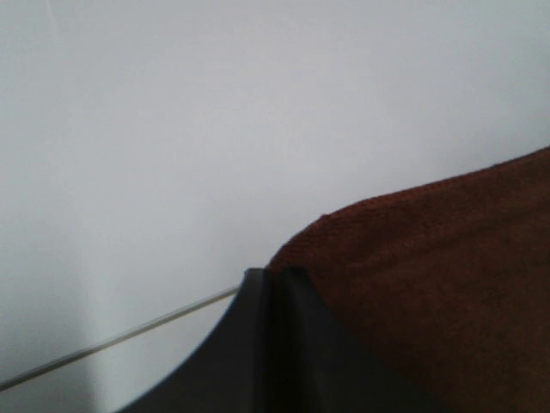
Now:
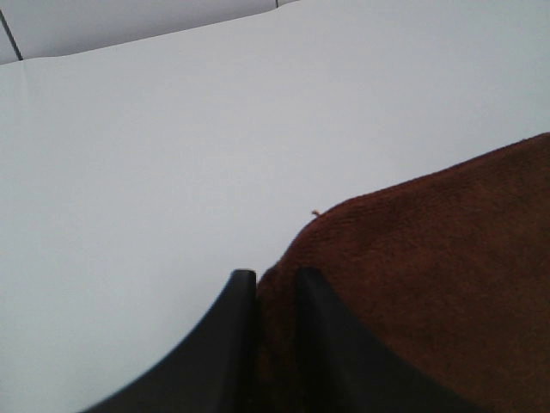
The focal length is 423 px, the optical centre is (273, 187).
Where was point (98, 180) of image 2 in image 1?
[127, 100]
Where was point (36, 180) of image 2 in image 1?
[74, 98]
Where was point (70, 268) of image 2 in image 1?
[114, 173]
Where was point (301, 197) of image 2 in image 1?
[299, 122]
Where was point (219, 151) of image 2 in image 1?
[230, 77]
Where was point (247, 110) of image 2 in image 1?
[255, 37]
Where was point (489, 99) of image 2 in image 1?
[475, 34]
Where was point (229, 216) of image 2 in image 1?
[238, 136]
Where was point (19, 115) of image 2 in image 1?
[48, 34]
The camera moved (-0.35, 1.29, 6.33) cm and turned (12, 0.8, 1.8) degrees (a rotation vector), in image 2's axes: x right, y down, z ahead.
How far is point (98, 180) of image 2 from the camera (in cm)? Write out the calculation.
Same point in image 1: (127, 100)
Lens distortion: small
With the camera's turn undone = (127, 100) rotated by (-12, -0.8, -1.8) degrees = (122, 194)
Disparity in x = 122 - 98 = 24 px
Pixels from centre = 122 - 273 = -151 px
Depth = (focal length * move right - pixels from centre * move ahead) / disparity = (423 * (-0.35) - (-151) * 6.33) / 24 = (-148.05 - (-955.83)) / 24 = 807.78 / 24 = 33.7 cm
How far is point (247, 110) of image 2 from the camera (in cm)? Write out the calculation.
Same point in image 1: (255, 37)
Lens distortion: small
With the camera's turn undone = (255, 37) rotated by (-12, -0.8, -1.8) degrees = (247, 132)
Disparity in y = 132 - 110 = 22 px
Pixels from centre = 132 - 187 = -55 px
Depth = (focal length * move down - pixels from centre * move ahead) / disparity = (423 * 1.29 - (-55) * 6.33) / 22 = (545.67 - (-348.15)) / 22 = 893.82 / 22 = 40.6 cm
